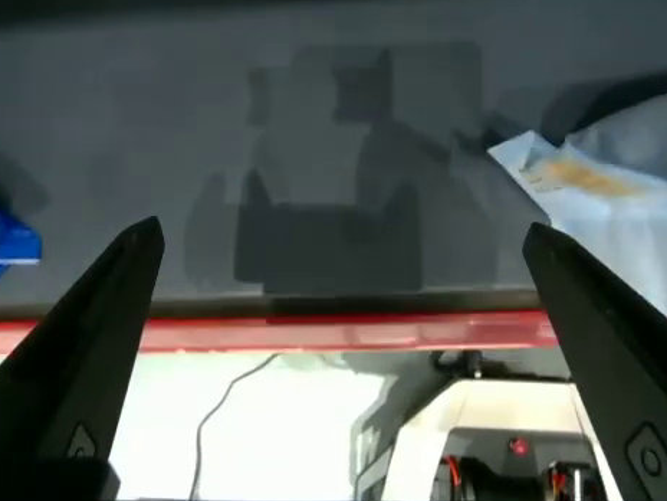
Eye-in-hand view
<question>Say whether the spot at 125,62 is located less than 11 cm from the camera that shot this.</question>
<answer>No</answer>
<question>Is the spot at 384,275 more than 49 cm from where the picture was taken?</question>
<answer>No</answer>
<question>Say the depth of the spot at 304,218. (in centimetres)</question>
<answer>~20.5 cm</answer>
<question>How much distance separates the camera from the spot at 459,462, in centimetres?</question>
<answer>~88.6 cm</answer>
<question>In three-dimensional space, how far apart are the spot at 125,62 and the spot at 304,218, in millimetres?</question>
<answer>~109 mm</answer>
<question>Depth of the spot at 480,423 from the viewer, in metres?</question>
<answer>~0.873 m</answer>
